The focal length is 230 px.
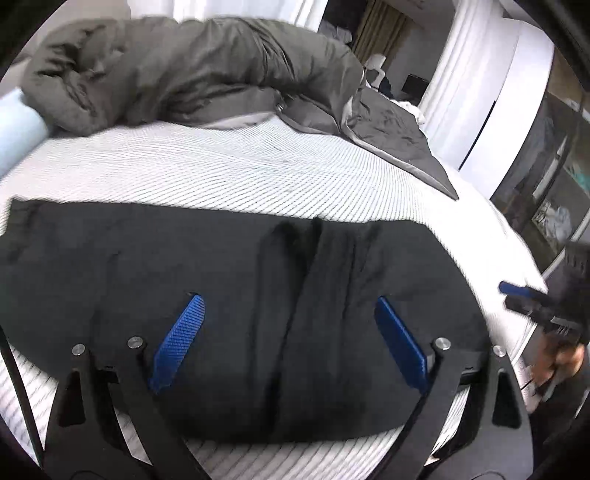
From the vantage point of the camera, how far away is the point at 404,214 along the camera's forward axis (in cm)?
46.6

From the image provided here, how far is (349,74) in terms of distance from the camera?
0.655m

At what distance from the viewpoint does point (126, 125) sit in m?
0.409

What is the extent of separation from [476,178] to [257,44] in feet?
7.413

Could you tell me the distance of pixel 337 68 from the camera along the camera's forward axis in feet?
2.092

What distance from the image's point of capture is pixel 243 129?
1.815ft

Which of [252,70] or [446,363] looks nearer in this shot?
[446,363]

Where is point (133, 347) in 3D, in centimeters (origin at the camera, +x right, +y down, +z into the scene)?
(-5.7, 4.0, 6.3)

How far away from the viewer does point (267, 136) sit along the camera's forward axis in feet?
1.815

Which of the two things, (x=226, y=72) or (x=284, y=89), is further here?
(x=284, y=89)

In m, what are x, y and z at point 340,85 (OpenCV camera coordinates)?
(0.181, -0.536, 0.654)

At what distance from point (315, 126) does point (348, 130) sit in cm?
12.2

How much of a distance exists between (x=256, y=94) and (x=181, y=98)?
0.235 meters

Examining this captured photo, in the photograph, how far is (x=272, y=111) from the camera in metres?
0.637

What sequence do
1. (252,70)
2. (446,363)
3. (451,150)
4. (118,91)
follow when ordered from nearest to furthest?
(446,363) → (118,91) → (252,70) → (451,150)

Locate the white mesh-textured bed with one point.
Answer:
(229, 174)

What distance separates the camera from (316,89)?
65.9 centimetres

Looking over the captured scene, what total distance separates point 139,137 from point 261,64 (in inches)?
16.47
